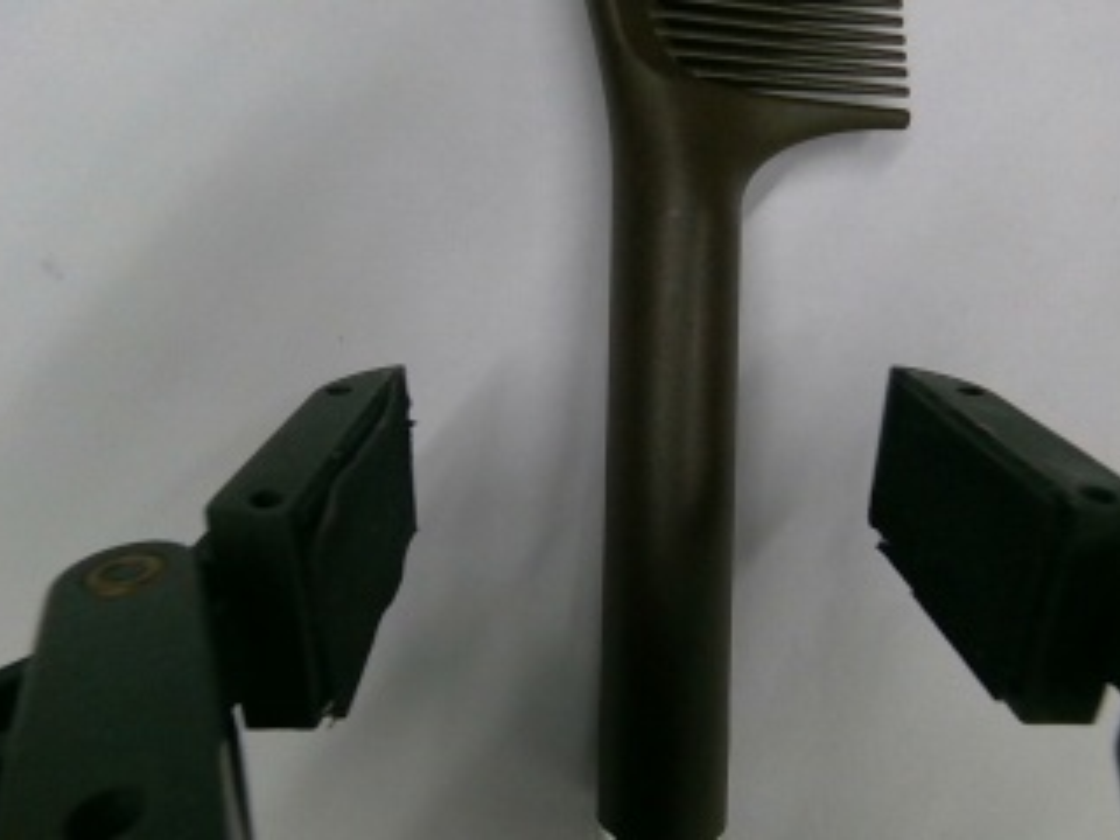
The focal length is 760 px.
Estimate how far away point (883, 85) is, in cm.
11.5
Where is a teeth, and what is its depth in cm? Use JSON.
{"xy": [806, 50], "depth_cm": 11.2}
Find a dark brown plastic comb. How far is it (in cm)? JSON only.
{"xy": [740, 78], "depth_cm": 10.9}
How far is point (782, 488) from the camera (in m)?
0.12
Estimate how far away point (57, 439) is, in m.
0.12
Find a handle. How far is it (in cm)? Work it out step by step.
Pixel: (673, 299)
Endpoints: (605, 498), (731, 501)
Size in pixels = √((731 - 605)² + (501 - 498)²) = 126 px
Physical size ≈ 1.8 cm
Depth = focal length · physical size / size in pixels = 760 · 1.8 / 126 = 10.9 cm
